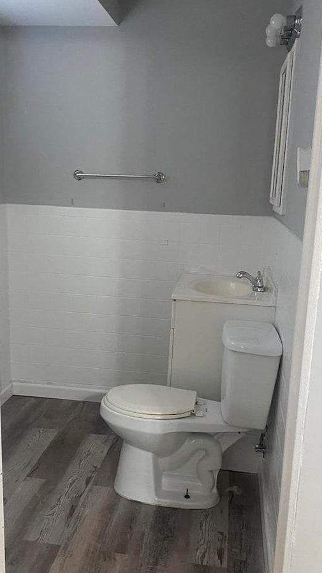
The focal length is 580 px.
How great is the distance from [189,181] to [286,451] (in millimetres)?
2172

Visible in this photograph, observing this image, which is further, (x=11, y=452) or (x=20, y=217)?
(x=20, y=217)

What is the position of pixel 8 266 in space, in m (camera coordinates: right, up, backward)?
(-0.90, 0.12, -3.40)

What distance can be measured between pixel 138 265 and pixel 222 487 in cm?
131

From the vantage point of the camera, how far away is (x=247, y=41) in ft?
9.98

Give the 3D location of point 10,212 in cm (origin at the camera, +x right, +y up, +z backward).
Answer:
(-88, 43, -336)

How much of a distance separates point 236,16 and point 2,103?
135 centimetres

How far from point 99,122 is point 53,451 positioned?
1.78 meters

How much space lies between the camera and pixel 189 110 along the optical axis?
124 inches

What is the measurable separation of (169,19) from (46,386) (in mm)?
2188

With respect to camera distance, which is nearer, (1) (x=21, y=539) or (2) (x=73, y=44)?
(1) (x=21, y=539)

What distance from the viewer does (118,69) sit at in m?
3.15

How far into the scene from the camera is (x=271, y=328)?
2.51m

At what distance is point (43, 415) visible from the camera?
10.7 feet

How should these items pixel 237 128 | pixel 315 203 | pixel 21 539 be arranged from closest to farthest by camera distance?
pixel 315 203, pixel 21 539, pixel 237 128

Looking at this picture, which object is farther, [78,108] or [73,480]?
[78,108]

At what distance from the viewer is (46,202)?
10.9 feet

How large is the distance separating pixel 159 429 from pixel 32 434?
1002 millimetres

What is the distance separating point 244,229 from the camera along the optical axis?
3184mm

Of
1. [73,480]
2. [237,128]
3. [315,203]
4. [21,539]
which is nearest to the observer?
[315,203]

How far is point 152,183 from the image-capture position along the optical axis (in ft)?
10.6

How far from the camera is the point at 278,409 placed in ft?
7.19

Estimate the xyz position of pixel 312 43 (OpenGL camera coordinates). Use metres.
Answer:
(0.53, 0.85, -2.06)
